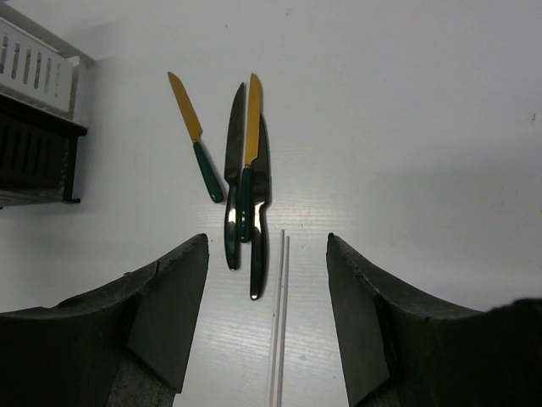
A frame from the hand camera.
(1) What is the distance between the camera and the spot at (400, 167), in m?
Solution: 0.32 metres
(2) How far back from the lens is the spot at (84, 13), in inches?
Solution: 20 inches
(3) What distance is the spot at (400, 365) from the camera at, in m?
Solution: 0.06 metres
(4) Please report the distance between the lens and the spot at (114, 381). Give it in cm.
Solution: 7 centimetres
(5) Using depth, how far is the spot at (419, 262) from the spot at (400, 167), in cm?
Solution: 9 centimetres
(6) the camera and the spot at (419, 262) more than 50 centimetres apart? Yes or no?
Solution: no
